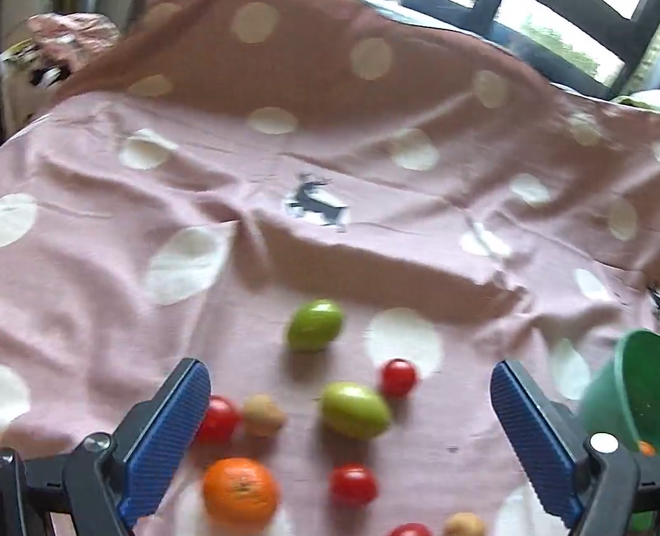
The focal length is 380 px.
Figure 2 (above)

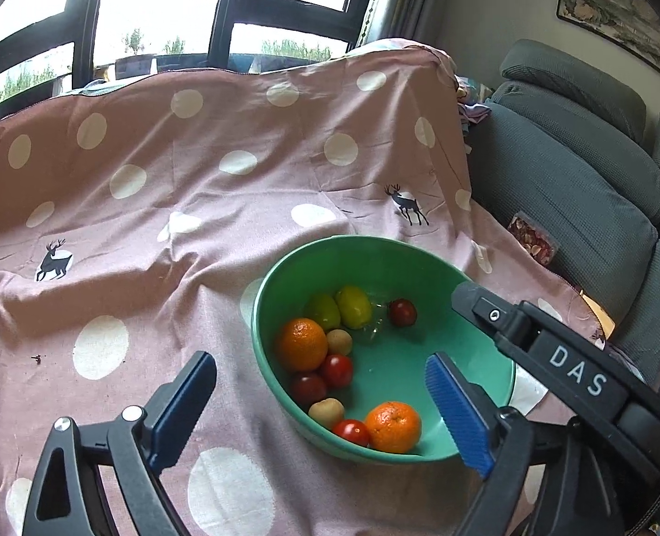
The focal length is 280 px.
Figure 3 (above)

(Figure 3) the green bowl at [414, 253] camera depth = 10.5 inches.
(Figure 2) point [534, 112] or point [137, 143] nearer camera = Point [137, 143].
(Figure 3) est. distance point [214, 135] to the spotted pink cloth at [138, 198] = 7.3 inches.
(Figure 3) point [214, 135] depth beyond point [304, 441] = 10.6 inches.
